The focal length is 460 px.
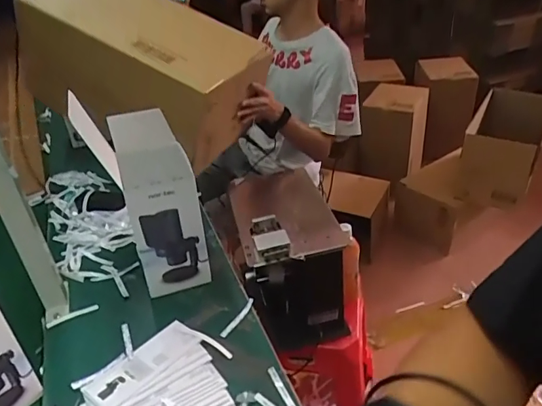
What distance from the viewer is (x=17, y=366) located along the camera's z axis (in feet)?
2.165

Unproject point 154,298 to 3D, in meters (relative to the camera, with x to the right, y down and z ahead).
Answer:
(-0.213, 0.176, 0.850)

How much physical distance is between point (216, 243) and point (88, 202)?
344 millimetres

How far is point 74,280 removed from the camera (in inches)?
35.47

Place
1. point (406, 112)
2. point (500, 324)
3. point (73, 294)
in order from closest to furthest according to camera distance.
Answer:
point (500, 324) < point (73, 294) < point (406, 112)

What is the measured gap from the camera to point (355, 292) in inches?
45.11

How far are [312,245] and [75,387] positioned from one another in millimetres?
485

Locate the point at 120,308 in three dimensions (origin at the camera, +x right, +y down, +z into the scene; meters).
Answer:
(-0.274, 0.191, 0.843)

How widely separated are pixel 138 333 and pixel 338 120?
85.9 cm

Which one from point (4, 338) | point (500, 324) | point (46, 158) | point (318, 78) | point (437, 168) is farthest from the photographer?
point (437, 168)

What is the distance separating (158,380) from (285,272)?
38.8cm

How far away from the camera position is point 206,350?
0.731 meters

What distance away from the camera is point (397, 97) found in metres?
2.244

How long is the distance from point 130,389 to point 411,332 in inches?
50.60

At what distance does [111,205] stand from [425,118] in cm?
168.0

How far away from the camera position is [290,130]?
131.2cm

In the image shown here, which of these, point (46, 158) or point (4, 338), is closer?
point (4, 338)

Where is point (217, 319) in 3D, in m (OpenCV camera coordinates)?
(-0.091, 0.201, 0.796)

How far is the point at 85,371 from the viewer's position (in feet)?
2.419

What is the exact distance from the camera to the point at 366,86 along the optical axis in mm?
2315

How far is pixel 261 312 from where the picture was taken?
42.24 inches

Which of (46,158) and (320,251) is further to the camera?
(46,158)
